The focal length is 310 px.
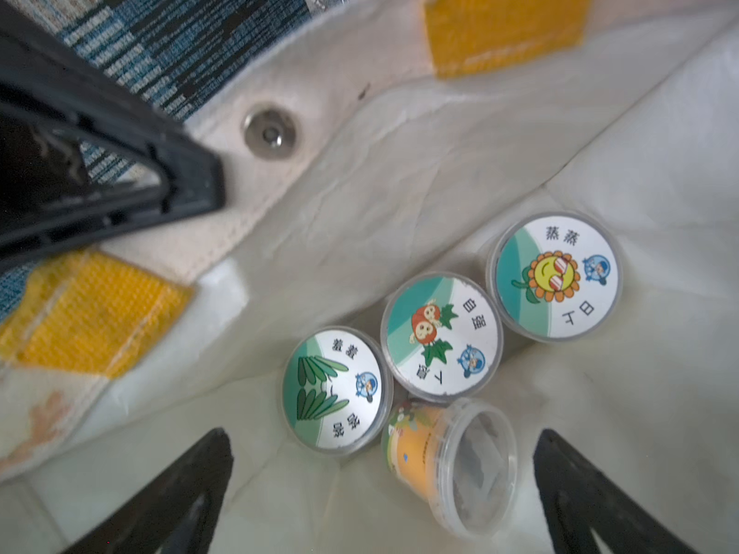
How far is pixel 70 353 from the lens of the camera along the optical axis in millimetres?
104

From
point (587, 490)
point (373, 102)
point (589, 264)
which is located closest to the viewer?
point (587, 490)

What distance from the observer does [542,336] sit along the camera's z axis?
0.196 metres

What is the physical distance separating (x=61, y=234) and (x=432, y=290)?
167 mm

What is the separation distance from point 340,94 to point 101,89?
0.060m

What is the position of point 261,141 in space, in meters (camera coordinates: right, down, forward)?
(-0.031, -0.037, 0.091)

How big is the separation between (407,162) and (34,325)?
0.435ft

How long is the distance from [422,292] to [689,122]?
5.82 inches

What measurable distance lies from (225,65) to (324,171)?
0.528 m

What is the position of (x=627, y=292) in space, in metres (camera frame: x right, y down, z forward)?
(0.170, 0.009, 0.198)

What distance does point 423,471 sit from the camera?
17.1 centimetres

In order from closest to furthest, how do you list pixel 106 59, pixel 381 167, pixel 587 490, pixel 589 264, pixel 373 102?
pixel 587 490, pixel 373 102, pixel 381 167, pixel 589 264, pixel 106 59

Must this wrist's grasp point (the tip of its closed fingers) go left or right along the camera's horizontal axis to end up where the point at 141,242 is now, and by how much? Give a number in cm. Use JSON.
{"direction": "left", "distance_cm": 7.3}

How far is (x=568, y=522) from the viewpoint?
0.263ft

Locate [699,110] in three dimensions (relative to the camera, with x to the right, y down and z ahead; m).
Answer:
(0.142, -0.067, 0.127)

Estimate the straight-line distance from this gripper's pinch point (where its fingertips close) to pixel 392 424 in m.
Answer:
0.116

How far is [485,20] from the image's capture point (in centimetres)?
8.9

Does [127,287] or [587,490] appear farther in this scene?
[127,287]

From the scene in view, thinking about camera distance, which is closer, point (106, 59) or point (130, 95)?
point (130, 95)

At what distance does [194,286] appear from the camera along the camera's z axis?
0.106 meters

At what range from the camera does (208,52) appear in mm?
479

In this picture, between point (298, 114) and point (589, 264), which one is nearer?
point (298, 114)

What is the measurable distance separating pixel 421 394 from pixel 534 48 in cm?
16.6

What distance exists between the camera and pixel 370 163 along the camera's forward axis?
0.377ft

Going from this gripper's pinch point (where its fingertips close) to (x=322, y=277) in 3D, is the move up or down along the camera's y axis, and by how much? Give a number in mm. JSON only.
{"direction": "up", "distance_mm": 50}

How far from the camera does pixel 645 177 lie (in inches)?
6.71

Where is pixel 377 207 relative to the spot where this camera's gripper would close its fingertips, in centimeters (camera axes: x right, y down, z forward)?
(-0.1, -7.9, 4.4)
